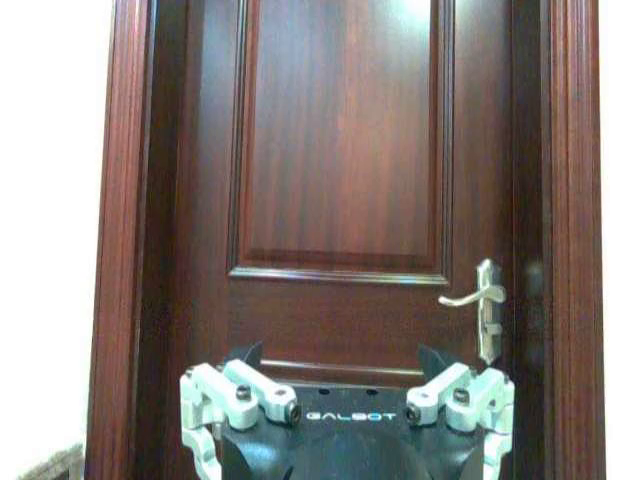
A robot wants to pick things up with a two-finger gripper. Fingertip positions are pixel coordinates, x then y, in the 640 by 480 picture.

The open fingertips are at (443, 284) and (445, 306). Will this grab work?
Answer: No

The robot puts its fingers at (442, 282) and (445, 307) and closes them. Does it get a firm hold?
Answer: No

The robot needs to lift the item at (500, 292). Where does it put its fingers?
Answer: [[475, 280], [476, 305]]

